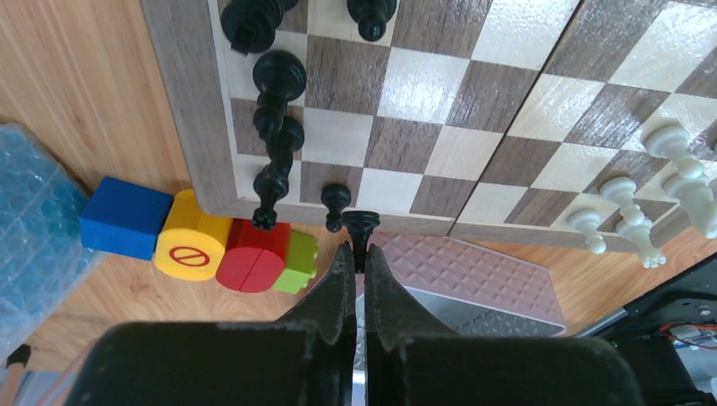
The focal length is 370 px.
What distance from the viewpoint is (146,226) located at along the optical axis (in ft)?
0.692

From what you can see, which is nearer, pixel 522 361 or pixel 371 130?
pixel 522 361

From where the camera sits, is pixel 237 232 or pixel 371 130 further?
pixel 237 232

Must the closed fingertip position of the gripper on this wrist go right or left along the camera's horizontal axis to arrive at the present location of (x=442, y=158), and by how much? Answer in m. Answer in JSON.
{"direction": "right", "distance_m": 0.038}

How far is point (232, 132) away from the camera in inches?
6.33

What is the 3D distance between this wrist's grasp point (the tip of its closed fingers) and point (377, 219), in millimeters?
14

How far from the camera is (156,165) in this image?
8.25 inches

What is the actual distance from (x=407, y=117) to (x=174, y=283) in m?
0.269

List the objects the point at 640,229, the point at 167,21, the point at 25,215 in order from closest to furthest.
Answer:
the point at 167,21 < the point at 25,215 < the point at 640,229

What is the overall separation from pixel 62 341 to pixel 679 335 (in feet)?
2.319

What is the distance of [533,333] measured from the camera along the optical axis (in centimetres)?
30.4

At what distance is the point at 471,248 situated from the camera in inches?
10.58

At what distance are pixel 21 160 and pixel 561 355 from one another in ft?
0.809

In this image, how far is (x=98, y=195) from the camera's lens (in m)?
0.207

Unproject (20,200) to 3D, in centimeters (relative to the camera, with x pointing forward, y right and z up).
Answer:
(18.2, -17.3, 0.3)

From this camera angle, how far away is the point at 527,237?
0.224 m

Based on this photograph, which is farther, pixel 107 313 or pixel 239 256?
pixel 107 313

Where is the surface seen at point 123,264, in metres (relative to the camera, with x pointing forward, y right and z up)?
(0.294, -0.196, -0.047)

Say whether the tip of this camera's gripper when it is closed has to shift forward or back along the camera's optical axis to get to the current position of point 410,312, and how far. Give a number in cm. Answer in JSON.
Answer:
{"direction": "back", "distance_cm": 7.0}

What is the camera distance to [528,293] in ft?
0.889

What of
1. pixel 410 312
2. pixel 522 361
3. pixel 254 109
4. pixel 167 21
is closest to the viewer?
pixel 522 361

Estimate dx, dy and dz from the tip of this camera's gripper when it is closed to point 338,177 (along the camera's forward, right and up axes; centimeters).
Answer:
(3.3, -1.2, 3.2)

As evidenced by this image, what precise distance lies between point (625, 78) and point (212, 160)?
179 millimetres

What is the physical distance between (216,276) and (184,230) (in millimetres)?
51

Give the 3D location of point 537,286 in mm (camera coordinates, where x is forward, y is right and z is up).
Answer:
(281, 133, -61)

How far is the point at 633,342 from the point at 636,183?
0.963 feet

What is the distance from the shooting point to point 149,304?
0.353 m
